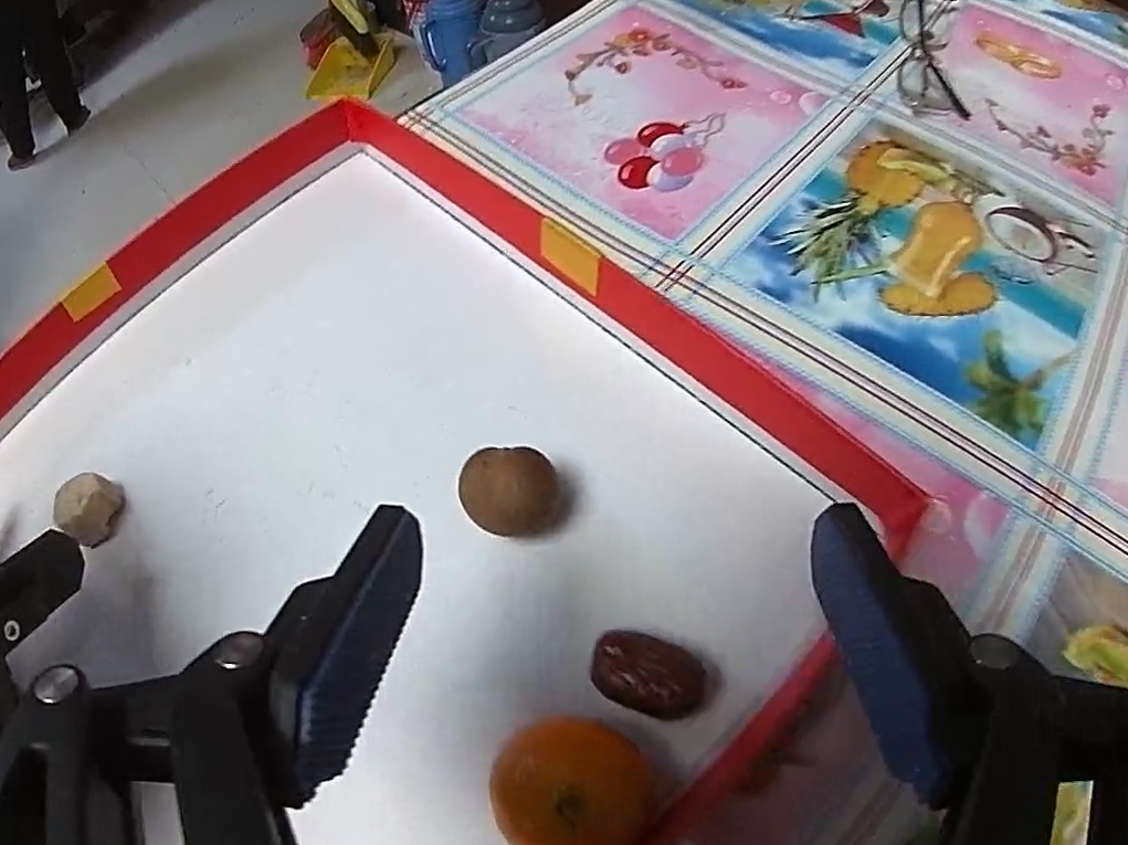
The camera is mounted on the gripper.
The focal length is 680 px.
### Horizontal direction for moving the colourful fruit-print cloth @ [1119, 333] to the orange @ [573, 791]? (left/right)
left

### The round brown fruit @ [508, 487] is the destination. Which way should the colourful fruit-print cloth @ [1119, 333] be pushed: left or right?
left

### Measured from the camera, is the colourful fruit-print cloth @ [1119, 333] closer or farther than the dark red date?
farther

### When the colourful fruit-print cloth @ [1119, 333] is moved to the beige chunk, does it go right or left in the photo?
left

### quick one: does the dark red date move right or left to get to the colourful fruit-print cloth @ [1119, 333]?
right

